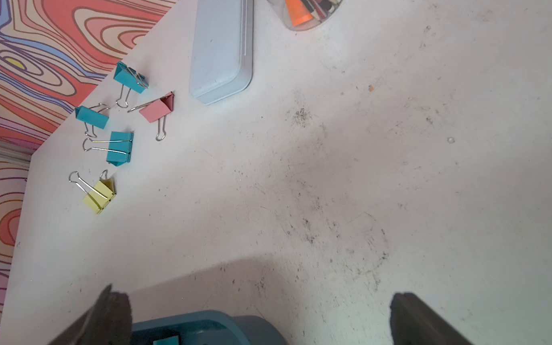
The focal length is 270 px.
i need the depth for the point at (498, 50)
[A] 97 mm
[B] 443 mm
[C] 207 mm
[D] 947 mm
[C]
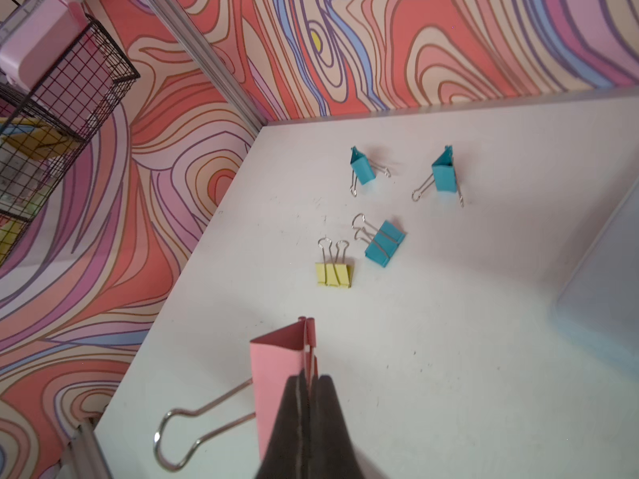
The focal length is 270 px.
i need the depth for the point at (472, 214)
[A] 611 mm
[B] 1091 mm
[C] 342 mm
[C]
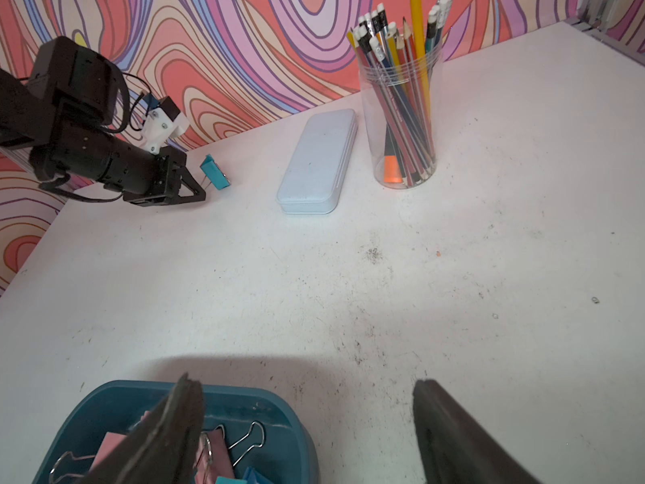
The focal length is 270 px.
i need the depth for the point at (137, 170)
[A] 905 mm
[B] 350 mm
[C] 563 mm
[B]
